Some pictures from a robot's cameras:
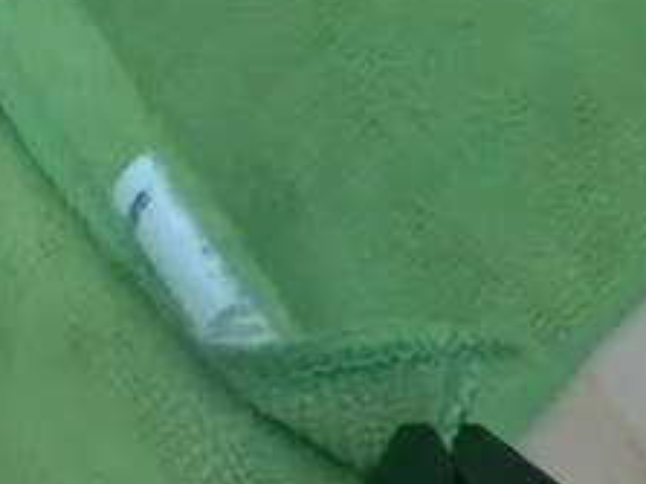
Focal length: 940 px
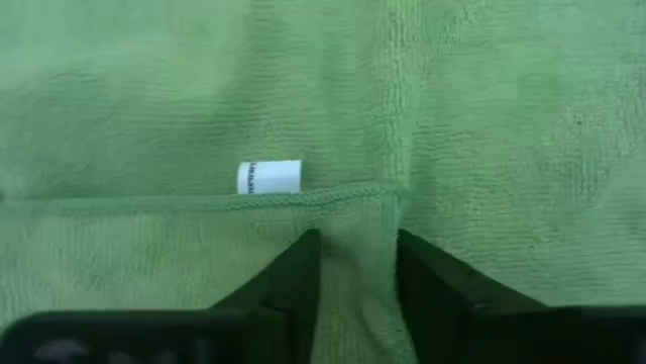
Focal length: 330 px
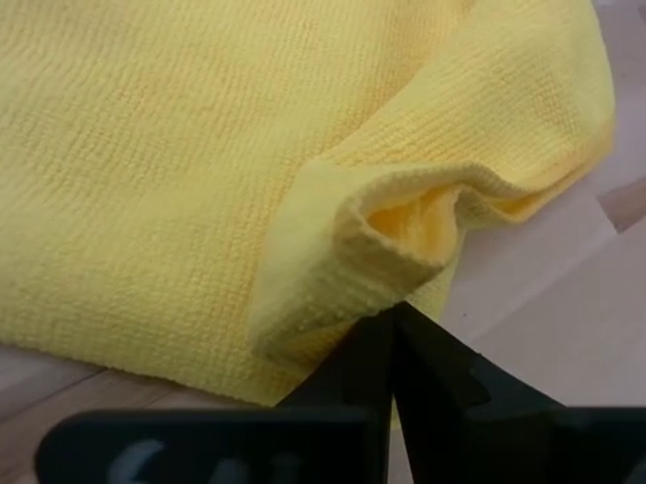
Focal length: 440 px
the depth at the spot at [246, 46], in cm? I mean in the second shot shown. It's about 11.6 cm away.
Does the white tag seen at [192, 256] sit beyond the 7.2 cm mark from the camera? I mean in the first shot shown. Yes
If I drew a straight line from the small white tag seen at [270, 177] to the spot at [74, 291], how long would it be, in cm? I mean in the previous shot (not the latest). Looks like 7.6 cm.
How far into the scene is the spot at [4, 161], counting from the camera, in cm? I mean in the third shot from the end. Roughly 18.1 cm.
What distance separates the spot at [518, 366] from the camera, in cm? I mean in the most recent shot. 12.5 cm.
